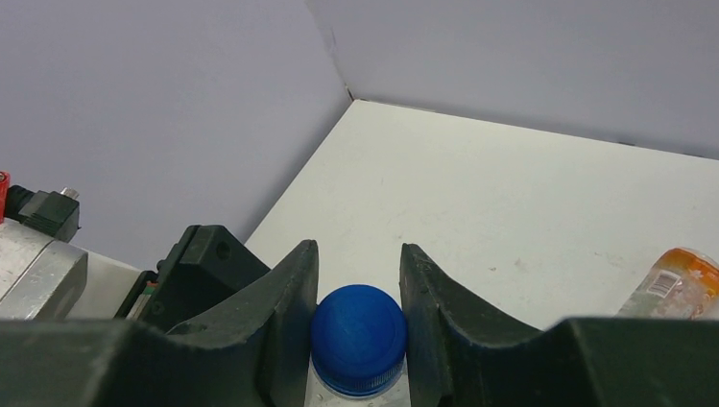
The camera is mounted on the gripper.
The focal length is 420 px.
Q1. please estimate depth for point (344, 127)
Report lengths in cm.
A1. 91.6

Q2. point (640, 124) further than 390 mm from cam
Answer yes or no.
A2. Yes

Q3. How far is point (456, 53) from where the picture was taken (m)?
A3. 0.701

